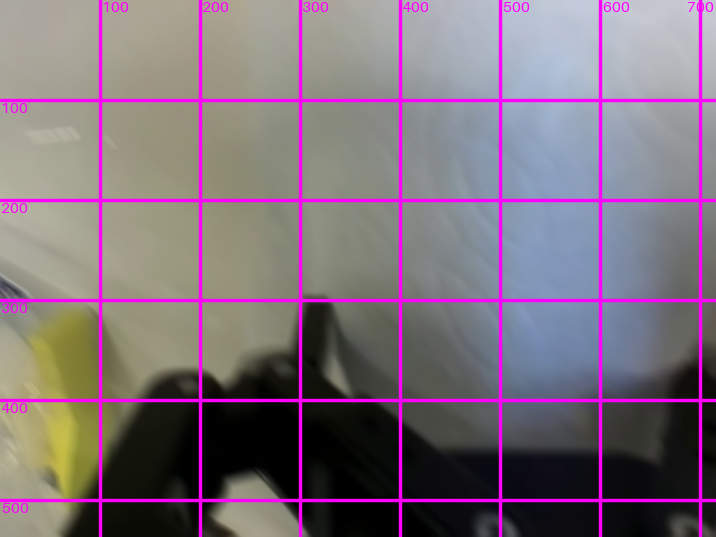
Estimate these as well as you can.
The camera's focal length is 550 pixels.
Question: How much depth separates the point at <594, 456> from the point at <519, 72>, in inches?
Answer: ~1.3 in

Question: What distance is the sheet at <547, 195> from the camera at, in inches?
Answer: ~5.2 in

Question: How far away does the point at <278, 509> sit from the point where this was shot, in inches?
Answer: ~12.2 in

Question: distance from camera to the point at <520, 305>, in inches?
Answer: ~5.6 in

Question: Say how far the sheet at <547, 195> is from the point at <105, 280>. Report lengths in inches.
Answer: ~9.8 in

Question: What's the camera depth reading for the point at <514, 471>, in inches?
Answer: ~3.5 in

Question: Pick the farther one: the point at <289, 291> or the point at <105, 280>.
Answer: the point at <105, 280>

